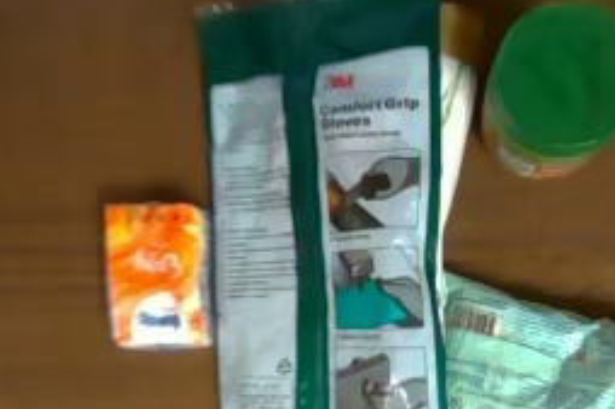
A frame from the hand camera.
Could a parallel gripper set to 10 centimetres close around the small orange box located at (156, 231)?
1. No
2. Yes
2.
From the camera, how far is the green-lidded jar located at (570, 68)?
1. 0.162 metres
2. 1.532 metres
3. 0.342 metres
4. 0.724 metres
3.
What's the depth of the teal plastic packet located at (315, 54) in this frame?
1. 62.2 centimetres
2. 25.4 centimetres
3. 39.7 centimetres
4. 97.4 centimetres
3.
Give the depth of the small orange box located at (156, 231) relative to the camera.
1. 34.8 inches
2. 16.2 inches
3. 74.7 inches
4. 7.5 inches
2.
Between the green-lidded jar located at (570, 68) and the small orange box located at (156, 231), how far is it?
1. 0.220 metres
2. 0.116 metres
1.
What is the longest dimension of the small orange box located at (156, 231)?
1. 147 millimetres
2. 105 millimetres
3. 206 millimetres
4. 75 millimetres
4.
